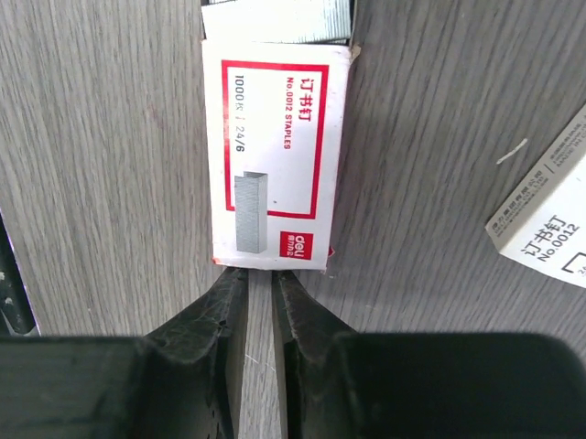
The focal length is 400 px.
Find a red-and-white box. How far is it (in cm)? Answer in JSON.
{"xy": [275, 84], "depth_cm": 9.7}
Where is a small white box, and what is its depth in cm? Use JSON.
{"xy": [574, 219], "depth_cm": 10.3}
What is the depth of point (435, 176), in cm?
12.1
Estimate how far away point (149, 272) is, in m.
0.161
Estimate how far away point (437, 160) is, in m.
0.118
